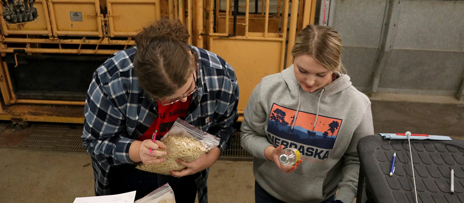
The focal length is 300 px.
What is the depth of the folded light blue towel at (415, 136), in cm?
96.8
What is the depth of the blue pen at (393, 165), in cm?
85.7
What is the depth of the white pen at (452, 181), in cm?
81.7
